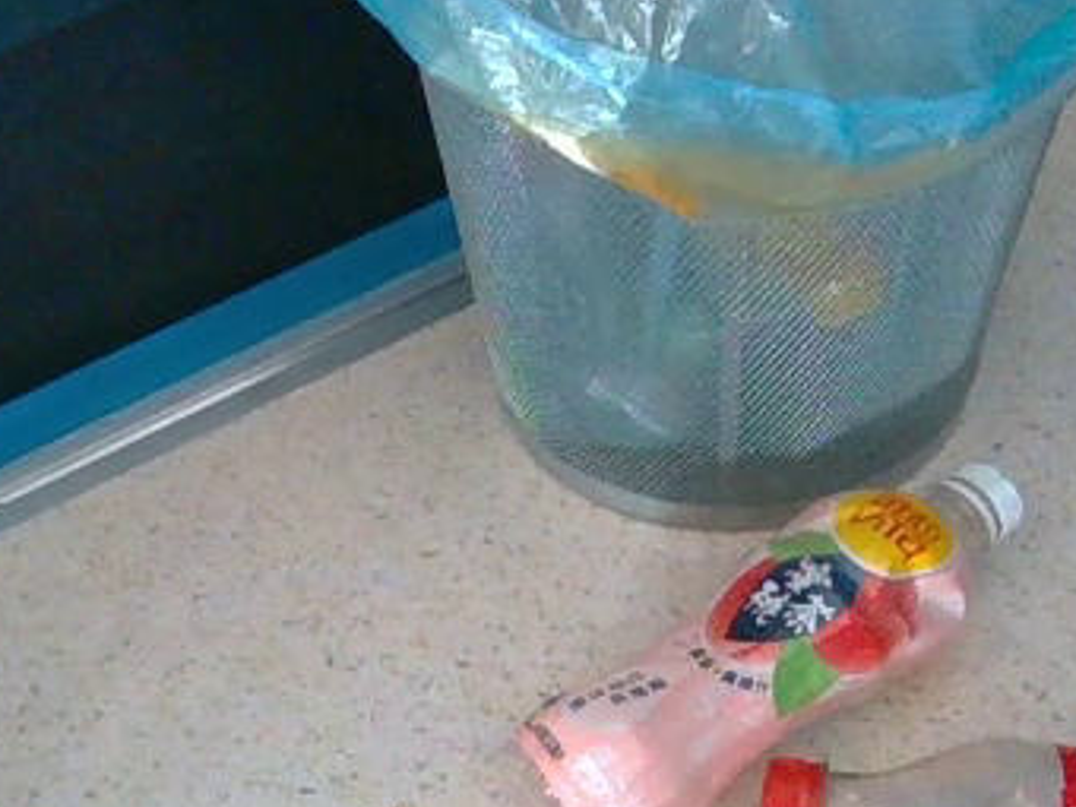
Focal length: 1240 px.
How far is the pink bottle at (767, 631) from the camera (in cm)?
40.8
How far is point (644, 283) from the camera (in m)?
0.423
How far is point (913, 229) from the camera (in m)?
0.386
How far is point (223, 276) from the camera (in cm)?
68.6
